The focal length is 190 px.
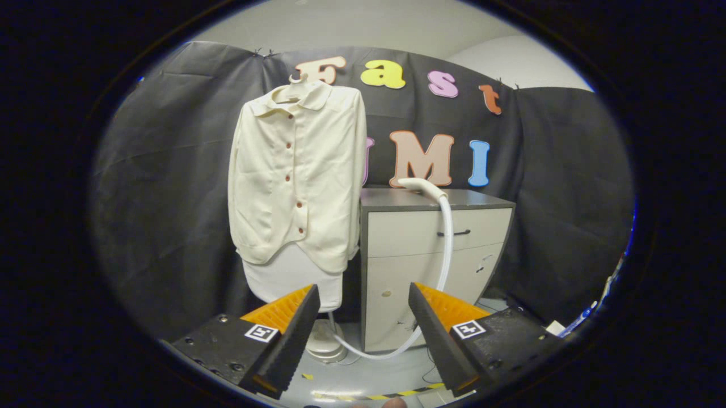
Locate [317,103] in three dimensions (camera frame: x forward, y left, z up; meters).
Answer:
(0.405, 0.133, 0.329)

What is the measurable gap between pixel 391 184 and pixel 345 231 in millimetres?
469

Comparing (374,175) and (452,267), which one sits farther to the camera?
(374,175)

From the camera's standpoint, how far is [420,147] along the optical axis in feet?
2.661

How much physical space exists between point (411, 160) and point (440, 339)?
2.798 ft

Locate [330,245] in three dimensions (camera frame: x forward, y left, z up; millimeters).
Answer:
(464, 93, -101)

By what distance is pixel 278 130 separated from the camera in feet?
1.364

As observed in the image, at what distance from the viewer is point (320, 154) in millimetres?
435

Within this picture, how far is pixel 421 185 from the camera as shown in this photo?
57.7 centimetres

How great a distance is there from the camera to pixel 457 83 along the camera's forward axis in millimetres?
710

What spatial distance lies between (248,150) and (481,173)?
107.4 cm

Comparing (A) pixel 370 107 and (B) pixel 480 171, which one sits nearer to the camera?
(A) pixel 370 107

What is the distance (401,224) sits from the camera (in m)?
0.456

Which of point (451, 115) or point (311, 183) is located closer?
point (311, 183)

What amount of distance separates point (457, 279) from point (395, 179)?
559 mm

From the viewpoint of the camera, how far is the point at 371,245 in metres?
0.464

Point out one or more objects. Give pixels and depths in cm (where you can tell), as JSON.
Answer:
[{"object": "white upright board", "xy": [283, 277], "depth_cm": 46.9}, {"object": "hanger hook", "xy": [296, 77]}, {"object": "dark handle", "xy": [454, 232]}, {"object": "black cloth wall", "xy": [164, 170]}, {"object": "grey-and-cream cabinet", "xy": [408, 266], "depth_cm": 49.9}, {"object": "cream buttoned shirt", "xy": [296, 176], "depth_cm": 44.0}]

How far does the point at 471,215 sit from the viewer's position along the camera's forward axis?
0.478 meters
